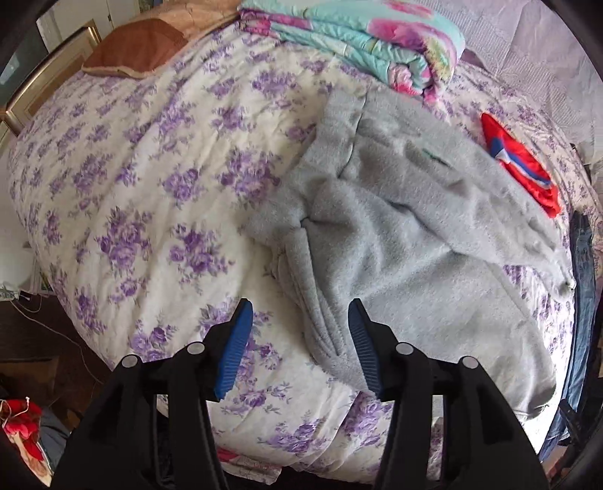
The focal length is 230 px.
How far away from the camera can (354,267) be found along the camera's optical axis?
17.5 centimetres

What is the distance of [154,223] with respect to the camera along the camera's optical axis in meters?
0.197

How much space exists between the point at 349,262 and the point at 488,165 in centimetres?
28.3

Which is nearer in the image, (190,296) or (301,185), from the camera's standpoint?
(190,296)

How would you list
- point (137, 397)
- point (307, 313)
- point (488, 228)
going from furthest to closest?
1. point (488, 228)
2. point (307, 313)
3. point (137, 397)

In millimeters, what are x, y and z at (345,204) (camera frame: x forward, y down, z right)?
(184, -35, 37)

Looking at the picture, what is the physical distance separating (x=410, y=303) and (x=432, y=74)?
1.134 feet

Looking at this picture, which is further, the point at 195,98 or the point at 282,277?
the point at 195,98

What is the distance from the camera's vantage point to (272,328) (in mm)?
186

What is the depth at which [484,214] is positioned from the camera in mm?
204

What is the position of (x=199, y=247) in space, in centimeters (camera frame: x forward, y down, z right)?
(19.8, -0.1, -9.2)

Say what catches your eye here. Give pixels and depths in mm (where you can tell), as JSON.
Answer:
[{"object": "brown pillow", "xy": [136, 51]}, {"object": "grey pants", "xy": [407, 241], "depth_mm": 191}, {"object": "red garment", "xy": [524, 166]}, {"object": "bed", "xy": [124, 211], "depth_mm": 195}, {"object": "folded floral blanket", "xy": [362, 38]}]

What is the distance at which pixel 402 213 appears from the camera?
19.8cm

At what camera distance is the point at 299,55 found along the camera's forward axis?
11.61 inches

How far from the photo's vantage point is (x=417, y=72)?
0.835 feet

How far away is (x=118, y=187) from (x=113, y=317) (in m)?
0.144

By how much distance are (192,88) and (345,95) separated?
218mm

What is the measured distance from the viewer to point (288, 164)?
0.236m
